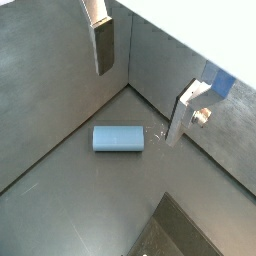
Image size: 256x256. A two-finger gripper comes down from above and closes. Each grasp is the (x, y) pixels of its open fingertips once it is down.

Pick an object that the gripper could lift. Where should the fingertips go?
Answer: [[114, 166], [116, 122]]

